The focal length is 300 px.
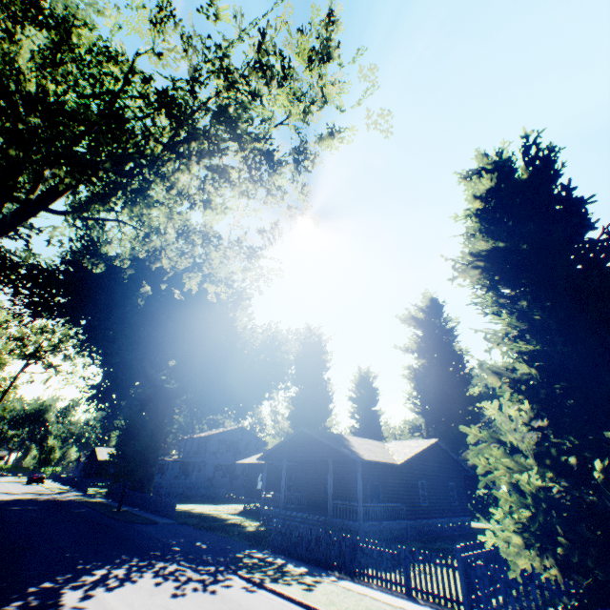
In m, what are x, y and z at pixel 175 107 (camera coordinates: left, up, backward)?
(2.35, 3.60, -5.55)

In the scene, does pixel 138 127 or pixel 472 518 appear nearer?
pixel 138 127

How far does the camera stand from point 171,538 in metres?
16.4

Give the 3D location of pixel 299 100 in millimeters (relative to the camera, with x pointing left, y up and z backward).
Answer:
(107, 4189, -6250)

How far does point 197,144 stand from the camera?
6.79 meters

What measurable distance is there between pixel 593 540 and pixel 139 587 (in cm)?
1226

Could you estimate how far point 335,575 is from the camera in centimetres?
1148

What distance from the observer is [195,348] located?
29625 mm

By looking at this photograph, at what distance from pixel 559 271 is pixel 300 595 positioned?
12.4 m

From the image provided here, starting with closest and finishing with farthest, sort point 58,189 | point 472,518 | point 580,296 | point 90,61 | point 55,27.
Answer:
point 90,61
point 58,189
point 55,27
point 580,296
point 472,518

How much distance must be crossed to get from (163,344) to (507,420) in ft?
97.6

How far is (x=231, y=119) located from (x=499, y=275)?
9.76 m

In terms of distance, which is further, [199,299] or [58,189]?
[199,299]

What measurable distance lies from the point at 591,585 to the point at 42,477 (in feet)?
238

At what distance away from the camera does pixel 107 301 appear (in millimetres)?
30797

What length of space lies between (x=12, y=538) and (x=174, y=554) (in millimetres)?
8267

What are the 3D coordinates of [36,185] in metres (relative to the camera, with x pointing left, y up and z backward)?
(5.22, 2.33, -5.93)

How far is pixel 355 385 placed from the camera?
43.2 metres

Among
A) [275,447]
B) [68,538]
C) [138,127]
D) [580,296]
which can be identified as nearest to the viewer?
[580,296]

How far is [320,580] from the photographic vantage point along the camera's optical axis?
10.7 meters

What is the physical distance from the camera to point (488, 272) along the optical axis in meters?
11.6

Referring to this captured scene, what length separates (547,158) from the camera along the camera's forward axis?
36.4 ft
